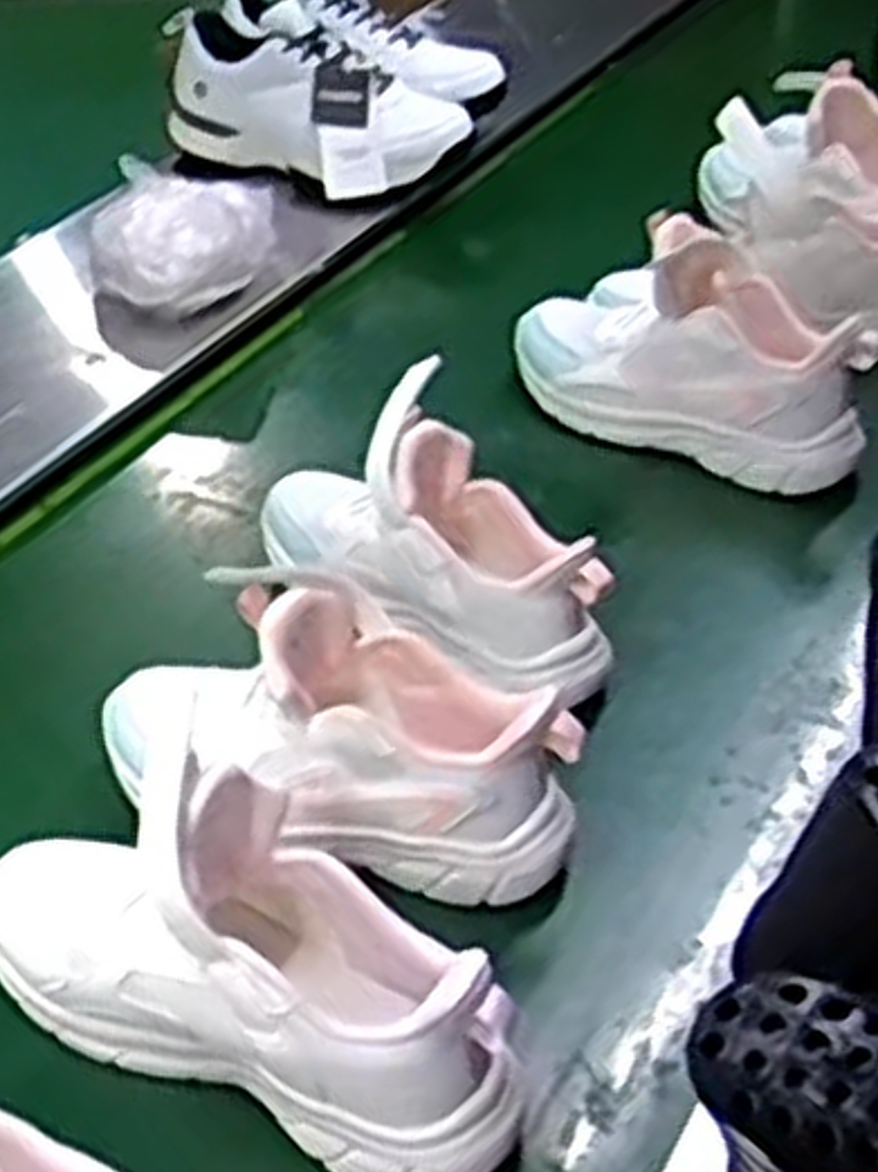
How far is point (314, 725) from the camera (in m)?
0.759
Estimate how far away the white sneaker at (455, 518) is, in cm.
93.9
